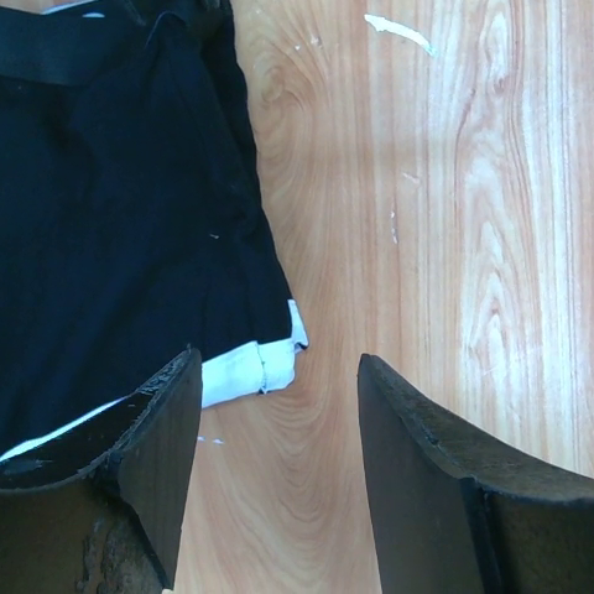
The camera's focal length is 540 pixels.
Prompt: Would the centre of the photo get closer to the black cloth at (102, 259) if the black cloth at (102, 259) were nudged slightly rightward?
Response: Yes

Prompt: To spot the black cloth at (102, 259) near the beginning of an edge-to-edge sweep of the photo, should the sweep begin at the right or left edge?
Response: Left

